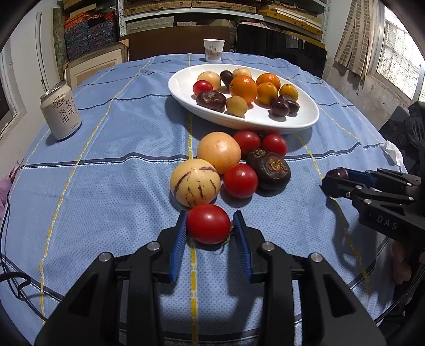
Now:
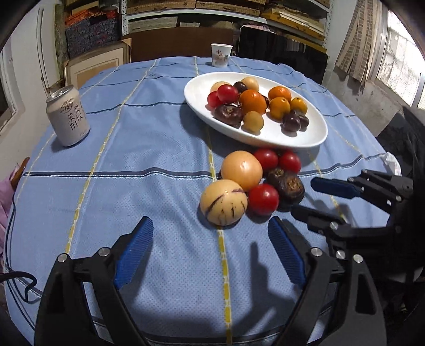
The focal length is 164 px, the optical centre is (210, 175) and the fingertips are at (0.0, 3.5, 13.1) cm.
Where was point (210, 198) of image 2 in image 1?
[176, 177]
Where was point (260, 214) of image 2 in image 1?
[235, 196]
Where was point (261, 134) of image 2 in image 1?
[245, 118]
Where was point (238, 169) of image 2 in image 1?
[211, 149]
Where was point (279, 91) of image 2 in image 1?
[267, 78]
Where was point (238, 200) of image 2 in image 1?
[207, 178]
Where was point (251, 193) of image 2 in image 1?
[226, 174]
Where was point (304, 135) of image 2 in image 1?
[293, 119]
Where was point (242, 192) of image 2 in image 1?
[213, 171]
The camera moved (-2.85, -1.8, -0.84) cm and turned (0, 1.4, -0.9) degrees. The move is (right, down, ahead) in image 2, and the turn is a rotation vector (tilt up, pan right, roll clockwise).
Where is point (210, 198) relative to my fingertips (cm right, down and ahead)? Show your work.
Same point in image 1: (176, 177)
Lens distortion: small
With the camera's turn undone = (176, 177) rotated by (0, -1.4, 0.9) degrees = (172, 176)
Shift in x = 172 - 210 = -38 px
Pixels from centre = 172 - 210 = -38 px
Depth = (focal length * move right - pixels from centre * move ahead) / shift = (164 * (-2.85) - (-38) * (-0.84)) / (-38) = (-467.4 - 31.92) / (-38) = -499.32 / (-38) = 13.1 cm
Right of the camera = (x - centre x) * depth / focal length = (210 - 210) * 13.1 / 164 = 0.0 cm
Down from the camera = (y - centre y) * depth / focal length = (198 - 175) * 13.1 / 164 = 1.8 cm
From the fingertips = (right, down, depth) - fingertips = (0.0, 1.8, 13.1) - (0.0, 3.5, 13.1) = (0.0, -1.7, 0.0) cm
Between the fingers? maybe
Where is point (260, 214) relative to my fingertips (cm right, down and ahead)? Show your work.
Same point in image 1: (235, 196)
Lens distortion: too large to triangulate
Depth ≈ 14.3 cm
Right of the camera ≈ 4.7 cm
Down from the camera ≈ 3.6 cm
From the fingertips = (right, down, depth) - fingertips = (4.7, 3.6, 14.3) - (0.0, 3.5, 13.1) = (4.7, 0.1, 1.2) cm
Between the fingers? maybe
